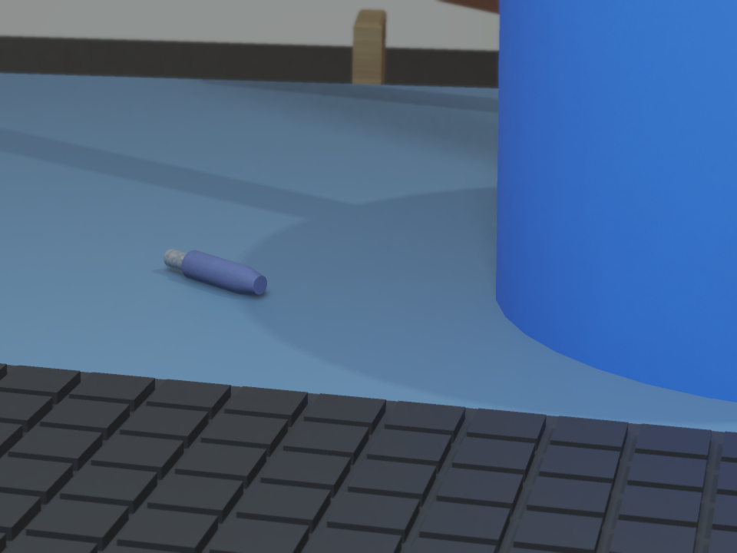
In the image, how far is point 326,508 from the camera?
423 mm

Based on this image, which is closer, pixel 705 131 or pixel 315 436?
pixel 315 436

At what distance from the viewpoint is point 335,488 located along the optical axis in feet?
1.41

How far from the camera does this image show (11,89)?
0.90 metres

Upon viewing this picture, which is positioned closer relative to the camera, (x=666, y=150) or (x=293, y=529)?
(x=293, y=529)

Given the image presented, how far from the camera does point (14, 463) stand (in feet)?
1.43

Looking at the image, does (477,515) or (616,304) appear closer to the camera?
(477,515)

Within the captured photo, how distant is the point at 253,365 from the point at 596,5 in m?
0.13

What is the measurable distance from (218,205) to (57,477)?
0.961 ft

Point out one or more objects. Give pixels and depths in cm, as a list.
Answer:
- plug (217, 272): 61.4 cm

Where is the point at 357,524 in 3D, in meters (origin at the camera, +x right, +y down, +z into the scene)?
(-0.002, 0.050, 0.409)

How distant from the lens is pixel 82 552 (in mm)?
394

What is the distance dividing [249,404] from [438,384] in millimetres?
81

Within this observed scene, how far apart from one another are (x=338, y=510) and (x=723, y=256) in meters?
0.15

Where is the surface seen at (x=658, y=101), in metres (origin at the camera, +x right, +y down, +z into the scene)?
(0.074, -0.045, 0.521)

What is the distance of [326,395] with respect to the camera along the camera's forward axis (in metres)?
0.48

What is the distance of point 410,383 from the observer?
541mm

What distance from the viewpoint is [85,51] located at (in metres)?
5.12
